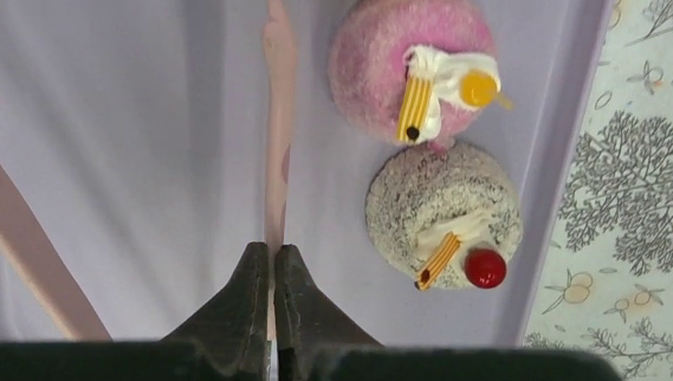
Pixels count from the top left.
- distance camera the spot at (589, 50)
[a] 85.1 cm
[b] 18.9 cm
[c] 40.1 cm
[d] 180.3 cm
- b
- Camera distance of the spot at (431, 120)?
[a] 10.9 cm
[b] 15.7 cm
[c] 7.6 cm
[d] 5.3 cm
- b
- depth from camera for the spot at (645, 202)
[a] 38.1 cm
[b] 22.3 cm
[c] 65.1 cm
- b
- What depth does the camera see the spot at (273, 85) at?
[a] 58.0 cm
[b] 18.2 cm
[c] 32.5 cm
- b
